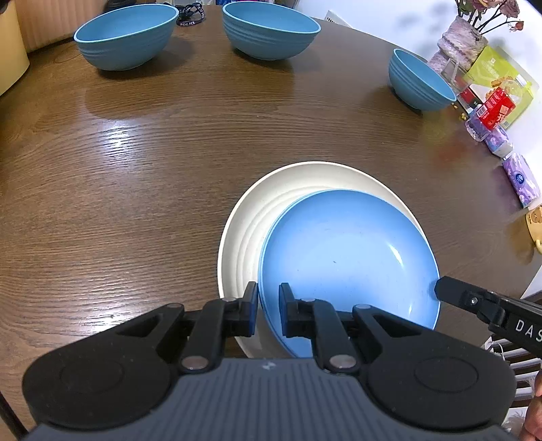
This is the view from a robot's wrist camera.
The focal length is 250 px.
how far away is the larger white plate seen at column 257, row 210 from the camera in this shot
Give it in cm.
approx. 19.4 cm
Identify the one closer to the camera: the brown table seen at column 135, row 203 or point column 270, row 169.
the brown table seen at column 135, row 203
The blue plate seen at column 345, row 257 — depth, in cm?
approx. 19.7 cm
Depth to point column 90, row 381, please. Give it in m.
approx. 0.042 m
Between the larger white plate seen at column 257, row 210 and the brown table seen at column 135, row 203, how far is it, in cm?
approx. 10.6 cm
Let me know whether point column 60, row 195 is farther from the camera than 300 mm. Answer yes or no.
no
